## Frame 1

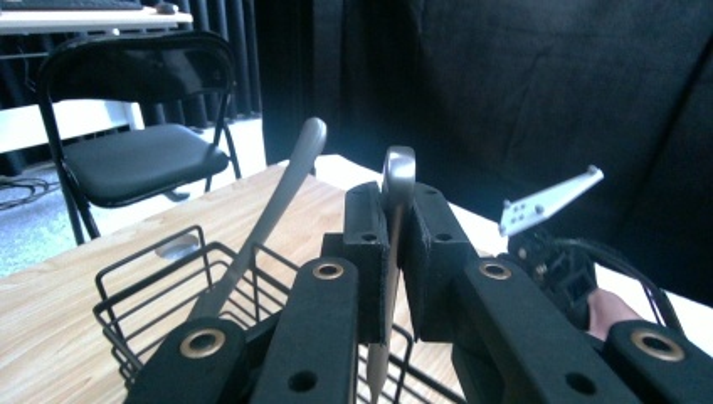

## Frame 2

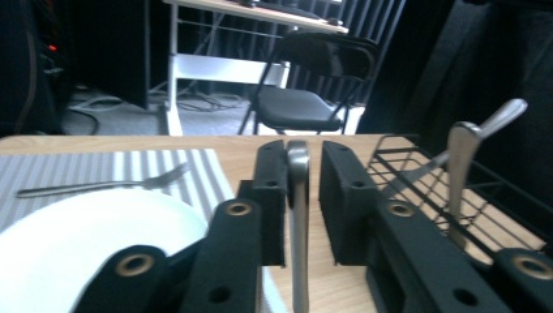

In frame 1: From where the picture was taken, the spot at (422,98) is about four feet away.
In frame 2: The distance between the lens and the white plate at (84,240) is one foot.
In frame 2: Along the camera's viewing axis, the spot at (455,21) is four feet out.
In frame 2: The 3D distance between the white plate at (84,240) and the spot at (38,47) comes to four feet.
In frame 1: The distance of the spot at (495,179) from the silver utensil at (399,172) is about four feet.
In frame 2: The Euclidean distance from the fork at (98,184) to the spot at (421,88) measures five feet.
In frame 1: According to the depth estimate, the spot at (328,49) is five feet from the camera.
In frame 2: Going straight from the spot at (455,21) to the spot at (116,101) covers seven feet.
